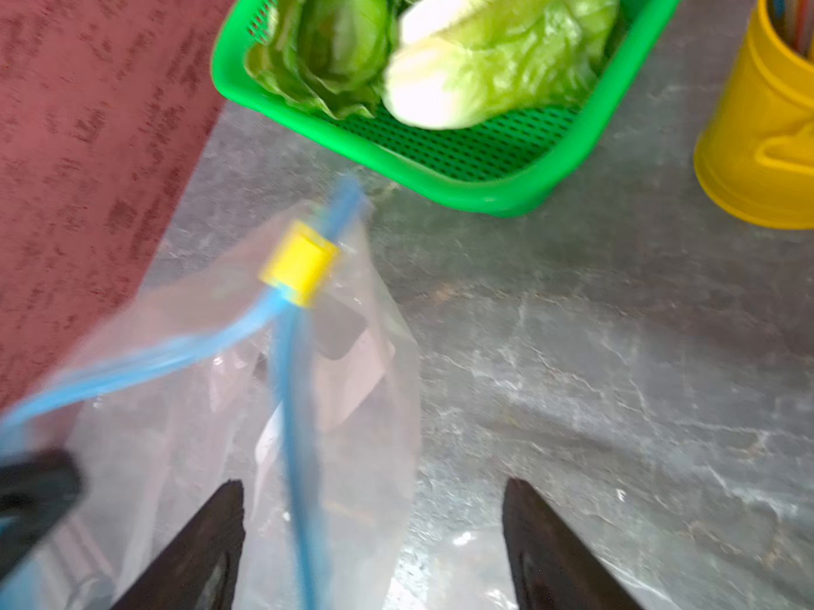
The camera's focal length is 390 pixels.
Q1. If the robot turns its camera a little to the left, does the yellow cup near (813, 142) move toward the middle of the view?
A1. no

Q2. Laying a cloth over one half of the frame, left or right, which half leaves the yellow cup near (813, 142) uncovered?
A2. left

